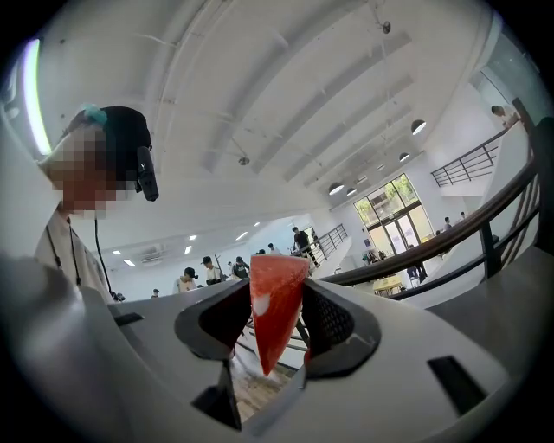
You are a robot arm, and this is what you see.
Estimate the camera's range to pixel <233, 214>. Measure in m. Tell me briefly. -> 2.82 meters from the camera.
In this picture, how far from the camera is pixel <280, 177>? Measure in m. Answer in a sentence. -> Its depth is about 4.61 meters.
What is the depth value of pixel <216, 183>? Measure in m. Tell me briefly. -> About 2.81 meters.
